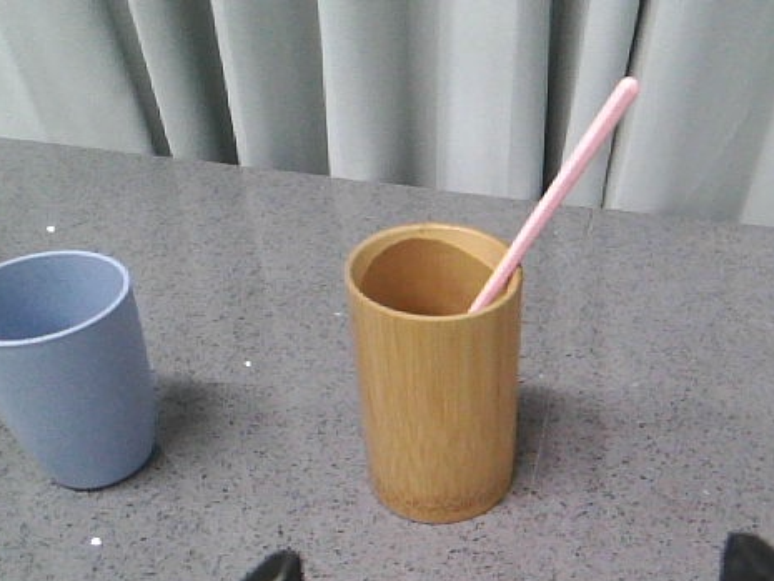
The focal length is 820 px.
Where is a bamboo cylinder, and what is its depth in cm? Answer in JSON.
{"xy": [436, 365], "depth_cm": 34.6}
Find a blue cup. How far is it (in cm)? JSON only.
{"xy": [67, 378], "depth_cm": 36.8}
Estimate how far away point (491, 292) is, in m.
0.36
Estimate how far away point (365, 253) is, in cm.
37.7
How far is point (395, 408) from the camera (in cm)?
36.9
